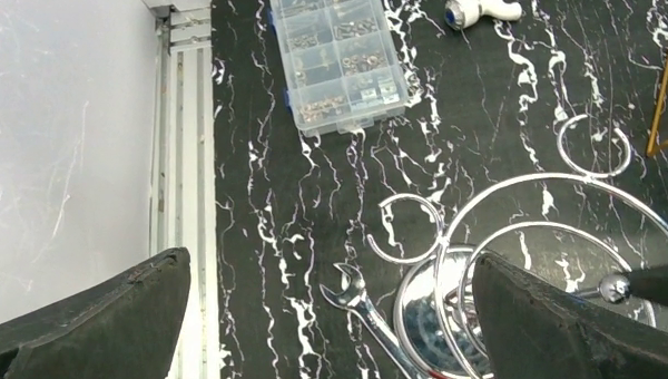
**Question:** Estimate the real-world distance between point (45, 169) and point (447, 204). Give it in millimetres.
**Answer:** About 411mm apart.

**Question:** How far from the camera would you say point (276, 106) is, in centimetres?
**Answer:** Approximately 61.6cm.

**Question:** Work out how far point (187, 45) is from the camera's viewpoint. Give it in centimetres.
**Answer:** It's 68.3cm away.

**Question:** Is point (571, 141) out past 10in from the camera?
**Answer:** Yes

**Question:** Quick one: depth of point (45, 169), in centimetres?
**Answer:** Around 44.4cm.

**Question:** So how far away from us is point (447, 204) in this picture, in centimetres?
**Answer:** Somewhere near 54.7cm.

